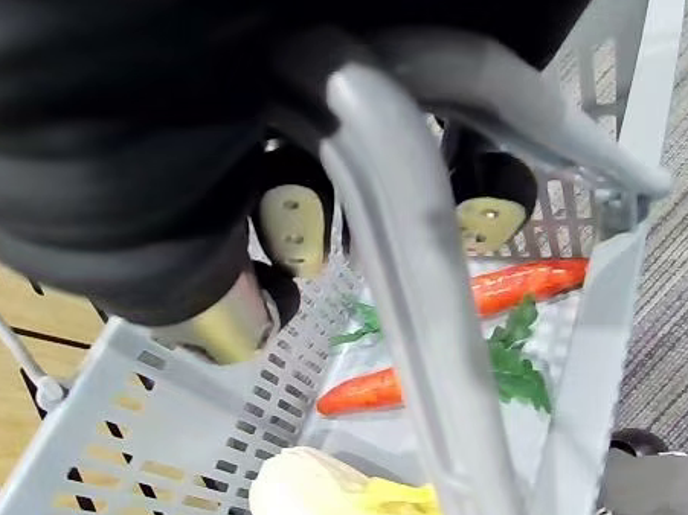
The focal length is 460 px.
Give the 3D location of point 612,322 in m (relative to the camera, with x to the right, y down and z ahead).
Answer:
(0.077, 0.019, 0.141)

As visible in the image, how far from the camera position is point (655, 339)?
0.57 meters

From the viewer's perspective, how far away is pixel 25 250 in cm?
6.1

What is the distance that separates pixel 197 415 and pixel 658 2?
29.5 cm

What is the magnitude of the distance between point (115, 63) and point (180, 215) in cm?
2.1

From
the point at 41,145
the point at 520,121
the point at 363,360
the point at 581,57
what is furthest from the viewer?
the point at 363,360

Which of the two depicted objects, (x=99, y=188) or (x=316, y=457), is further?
(x=316, y=457)

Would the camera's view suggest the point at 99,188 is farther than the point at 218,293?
No

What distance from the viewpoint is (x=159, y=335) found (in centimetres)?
8.4

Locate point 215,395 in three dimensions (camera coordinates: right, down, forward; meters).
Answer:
(-0.079, 0.085, 0.273)

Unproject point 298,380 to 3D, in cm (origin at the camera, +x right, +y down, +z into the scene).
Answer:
(-3.4, 9.1, 33.4)

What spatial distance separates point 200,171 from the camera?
5.9 centimetres

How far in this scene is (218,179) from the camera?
0.06 metres

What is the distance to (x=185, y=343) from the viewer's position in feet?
0.29

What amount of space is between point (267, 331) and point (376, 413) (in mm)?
272

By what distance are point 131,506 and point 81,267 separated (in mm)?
242

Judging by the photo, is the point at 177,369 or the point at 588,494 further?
the point at 177,369

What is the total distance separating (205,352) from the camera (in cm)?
9.5

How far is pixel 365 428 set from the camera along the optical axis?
346 millimetres

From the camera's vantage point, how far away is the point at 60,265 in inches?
2.46

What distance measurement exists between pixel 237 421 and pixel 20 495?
0.13 m

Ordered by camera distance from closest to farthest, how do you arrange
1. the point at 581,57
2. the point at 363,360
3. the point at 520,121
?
the point at 520,121
the point at 581,57
the point at 363,360
